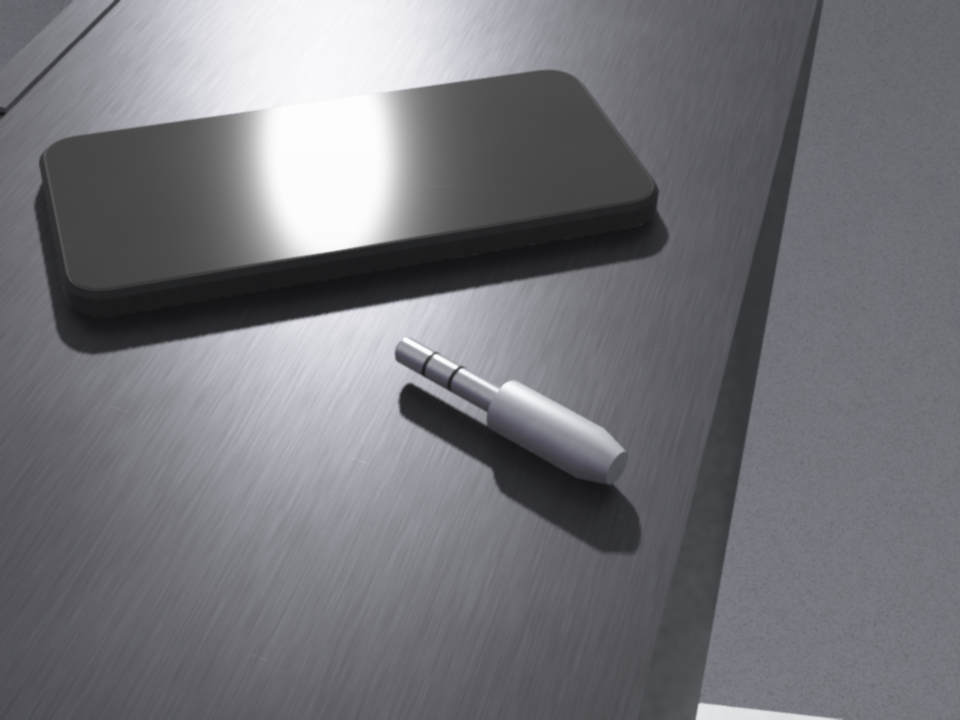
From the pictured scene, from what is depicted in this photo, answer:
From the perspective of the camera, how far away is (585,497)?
32.9cm

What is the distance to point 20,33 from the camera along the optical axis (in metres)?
3.330

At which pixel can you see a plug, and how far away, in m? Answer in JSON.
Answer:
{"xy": [524, 416], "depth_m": 0.332}

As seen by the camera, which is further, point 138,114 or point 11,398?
point 138,114

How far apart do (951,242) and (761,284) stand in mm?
2429

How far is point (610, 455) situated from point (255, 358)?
0.294 ft

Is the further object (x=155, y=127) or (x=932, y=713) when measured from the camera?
(x=932, y=713)

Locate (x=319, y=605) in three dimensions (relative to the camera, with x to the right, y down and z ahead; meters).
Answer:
(-0.031, 0.048, 0.304)

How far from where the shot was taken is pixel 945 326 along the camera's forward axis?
262.0 centimetres

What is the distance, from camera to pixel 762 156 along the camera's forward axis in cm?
43.4

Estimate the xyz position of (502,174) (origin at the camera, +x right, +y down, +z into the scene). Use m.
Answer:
(0.006, -0.049, 0.409)

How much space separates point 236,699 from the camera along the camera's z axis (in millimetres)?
286

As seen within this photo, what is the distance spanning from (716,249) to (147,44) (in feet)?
0.626

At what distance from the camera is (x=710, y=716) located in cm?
96.5

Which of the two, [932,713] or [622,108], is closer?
[622,108]

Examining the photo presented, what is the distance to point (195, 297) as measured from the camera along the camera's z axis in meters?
0.374

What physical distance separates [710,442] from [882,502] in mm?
2013

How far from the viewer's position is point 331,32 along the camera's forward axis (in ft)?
1.586
